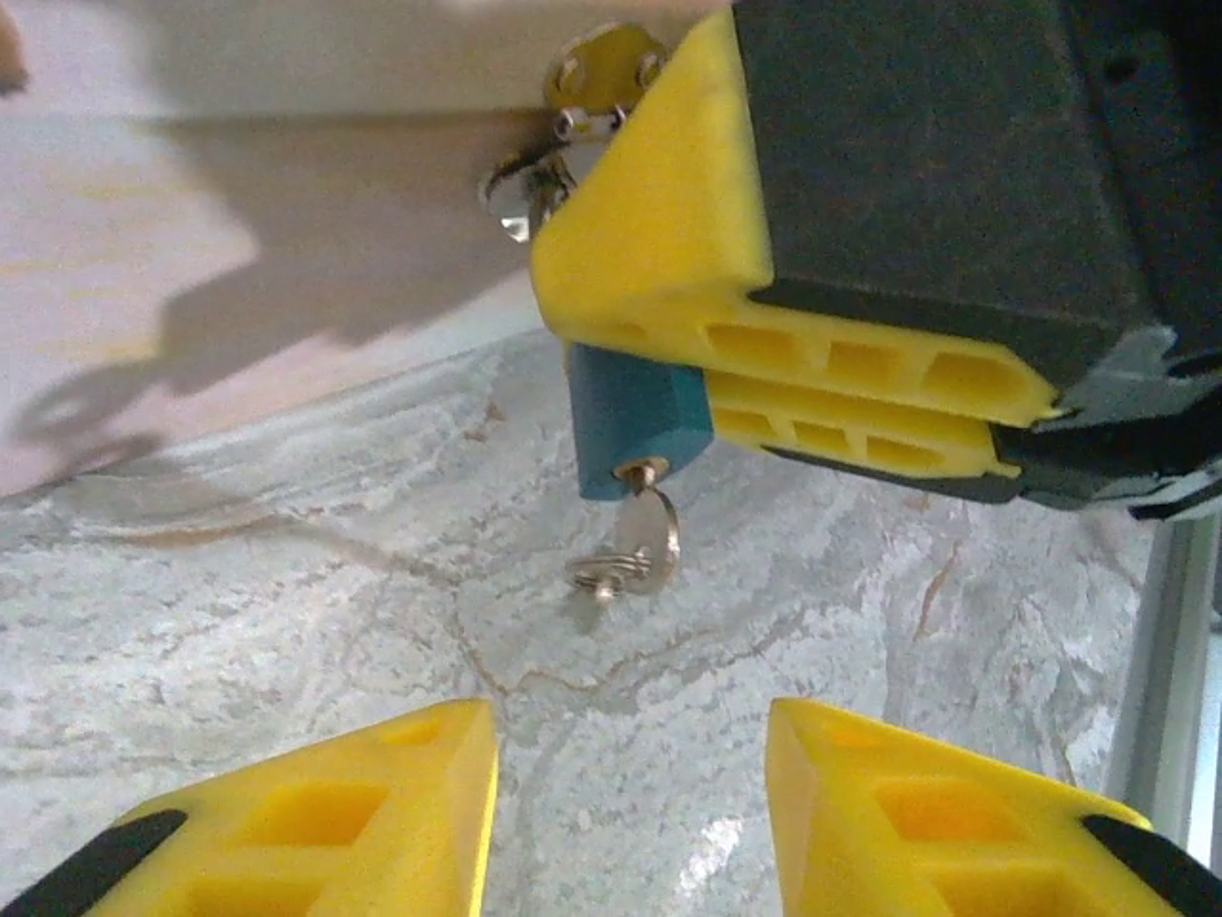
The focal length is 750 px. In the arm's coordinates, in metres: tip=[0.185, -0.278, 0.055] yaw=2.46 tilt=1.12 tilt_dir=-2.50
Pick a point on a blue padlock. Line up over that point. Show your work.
Blue padlock: at (636, 411)
Where the gripper would land: (514, 802)
Offset right in the picture ≈ -0.009 m (measured parallel to the ground, though from here the point appears right of the landing spot)
Offset up in the picture ≈ 0.035 m
Picture right, in the arm's axes = (cos(yaw), sin(yaw)) = (cos(2.46), sin(2.46)) = (-0.777, 0.630)
Picture up, in the arm's axes = (-sin(yaw), cos(yaw)) = (-0.630, -0.777)
Move = offset right × picture right + offset up × picture up = -0.009 × (-0.777, 0.630) + 0.035 × (-0.630, -0.777) = (-0.015, -0.033) m
New position = tip + move = (0.185, -0.278) + (-0.015, -0.033) = (0.170, -0.311) m
Length of the move = √((-0.015)² + (-0.033)²) = 0.036 m
Lined up before the move (within 0.02 m)? 0.036 ≥ 0.02, so no
